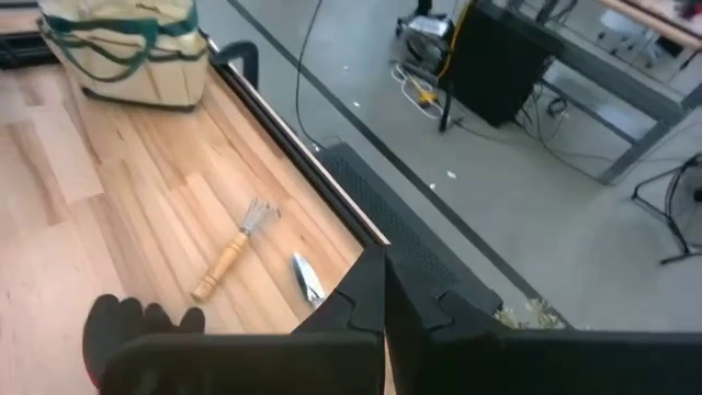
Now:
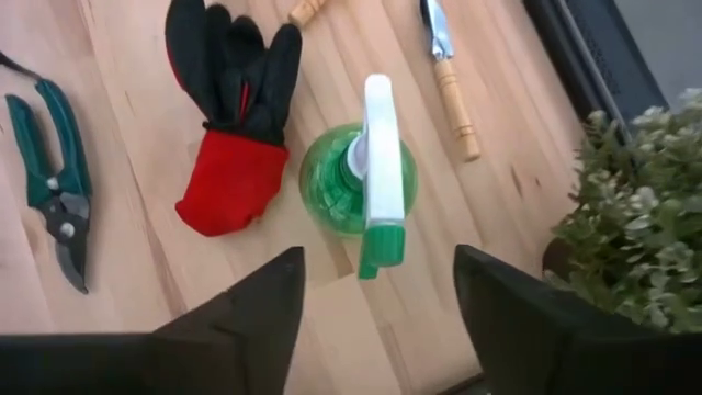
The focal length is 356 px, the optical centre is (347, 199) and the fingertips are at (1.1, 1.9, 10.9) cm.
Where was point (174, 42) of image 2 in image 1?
[92, 342]
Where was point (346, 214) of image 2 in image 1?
out of view
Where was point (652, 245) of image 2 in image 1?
out of view
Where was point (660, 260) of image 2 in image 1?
out of view
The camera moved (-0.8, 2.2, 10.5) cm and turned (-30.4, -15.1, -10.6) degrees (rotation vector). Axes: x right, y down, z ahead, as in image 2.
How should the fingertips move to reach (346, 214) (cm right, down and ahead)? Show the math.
In image 1: out of view, so can't triangulate
Depth by eye: about 23.3 cm
Right of the camera = (x - centre x) * depth / focal length = (346 - 347) * 23.3 / 356 = -0.1 cm
Down from the camera = (y - centre y) * depth / focal length = (214 - 199) * 23.3 / 356 = 1.0 cm
From the fingertips = (right, down, depth) - fingertips = (-0.1, 1.0, 23.3) - (1.1, 1.9, 10.9) = (-1.2, -0.9, 12.4) cm
Would the fingertips close on that exact spot? no
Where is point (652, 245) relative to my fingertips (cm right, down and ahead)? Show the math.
In image 1: out of view, so can't triangulate
Depth by eye: about 16.0 cm
Right of the camera: about 13.9 cm
Down from the camera: about 2.1 cm
From the fingertips = (right, down, depth) - fingertips = (13.9, 2.1, 16.0) - (1.1, 1.9, 10.9) = (12.8, 0.2, 5.1) cm
Would the fingertips close on that exact spot? no
